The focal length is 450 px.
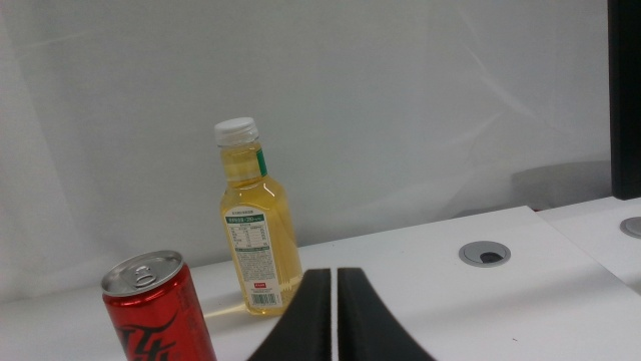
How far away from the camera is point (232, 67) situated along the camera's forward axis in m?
0.542

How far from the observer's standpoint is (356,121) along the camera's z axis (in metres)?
0.585

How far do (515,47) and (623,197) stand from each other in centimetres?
25.6

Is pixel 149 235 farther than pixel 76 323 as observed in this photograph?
Yes

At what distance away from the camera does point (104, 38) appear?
0.515 m

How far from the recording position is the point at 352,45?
551 mm

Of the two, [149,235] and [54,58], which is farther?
[149,235]

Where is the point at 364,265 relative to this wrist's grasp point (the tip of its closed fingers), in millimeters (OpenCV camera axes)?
(53, 66, 422)

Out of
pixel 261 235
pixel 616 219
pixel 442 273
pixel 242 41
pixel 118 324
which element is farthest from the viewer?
pixel 616 219

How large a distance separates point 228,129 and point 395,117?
0.254 m

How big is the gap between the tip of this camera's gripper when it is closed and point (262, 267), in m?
0.344

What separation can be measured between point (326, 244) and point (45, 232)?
1.188 feet

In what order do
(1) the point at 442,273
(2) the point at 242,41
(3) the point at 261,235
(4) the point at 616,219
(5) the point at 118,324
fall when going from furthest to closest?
(4) the point at 616,219
(2) the point at 242,41
(1) the point at 442,273
(3) the point at 261,235
(5) the point at 118,324

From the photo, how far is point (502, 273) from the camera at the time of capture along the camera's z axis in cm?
48.1

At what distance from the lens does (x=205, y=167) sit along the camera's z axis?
581 mm

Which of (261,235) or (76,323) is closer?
(261,235)

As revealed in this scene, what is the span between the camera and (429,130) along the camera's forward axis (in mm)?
606

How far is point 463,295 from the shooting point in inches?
17.99

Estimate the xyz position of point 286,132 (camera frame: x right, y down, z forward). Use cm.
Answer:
(-3.4, -6.4, 57.7)

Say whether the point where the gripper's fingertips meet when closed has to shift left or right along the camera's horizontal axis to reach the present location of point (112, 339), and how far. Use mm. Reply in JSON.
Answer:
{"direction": "left", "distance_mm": 222}

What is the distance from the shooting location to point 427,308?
447 mm

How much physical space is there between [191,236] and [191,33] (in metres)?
0.260

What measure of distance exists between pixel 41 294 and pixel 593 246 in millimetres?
699

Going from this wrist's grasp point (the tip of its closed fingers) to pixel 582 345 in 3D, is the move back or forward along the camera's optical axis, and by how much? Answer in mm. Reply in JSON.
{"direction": "forward", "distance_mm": 251}

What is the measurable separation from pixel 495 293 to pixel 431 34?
0.316 metres

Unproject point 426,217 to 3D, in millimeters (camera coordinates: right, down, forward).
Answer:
(161, 48, 649)

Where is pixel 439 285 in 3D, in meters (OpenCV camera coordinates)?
(0.132, 0.107, 0.478)
